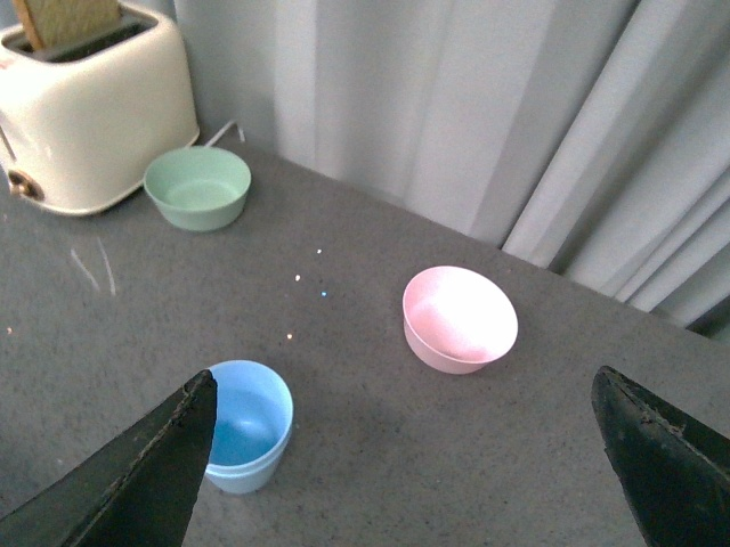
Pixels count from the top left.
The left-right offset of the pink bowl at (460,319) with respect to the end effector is 9.5 centimetres to the right.
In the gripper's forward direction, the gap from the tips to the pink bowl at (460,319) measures 33.5 centimetres.
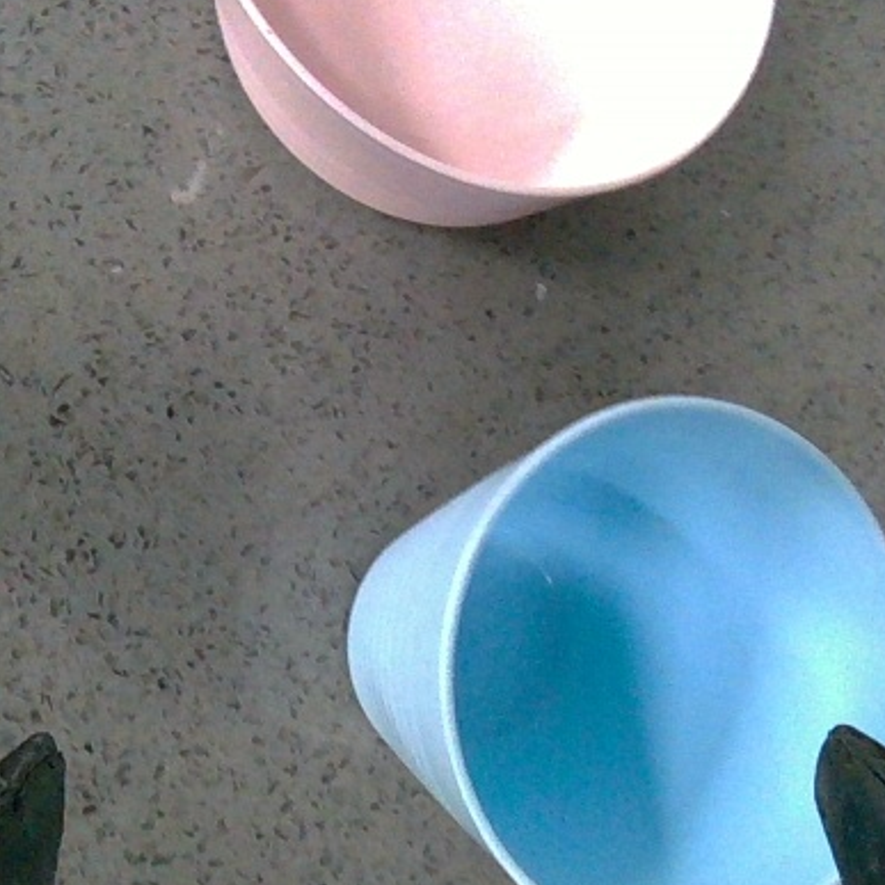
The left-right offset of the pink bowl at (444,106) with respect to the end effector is 1.0 centimetres to the right.
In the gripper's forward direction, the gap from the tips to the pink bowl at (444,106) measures 15.2 centimetres.
